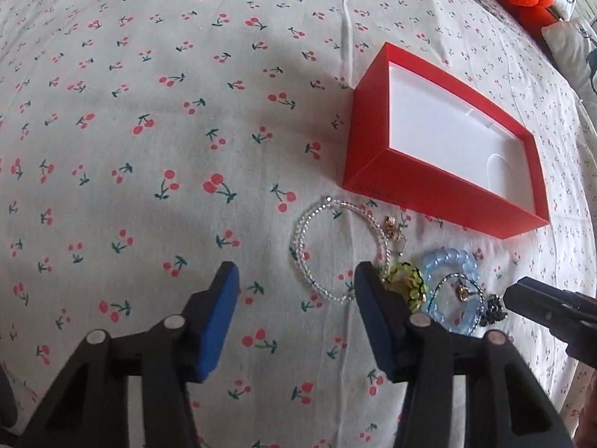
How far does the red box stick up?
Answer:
Its top is 49 millimeters up.
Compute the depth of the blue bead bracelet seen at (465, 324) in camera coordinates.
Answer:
Around 164 millimeters.
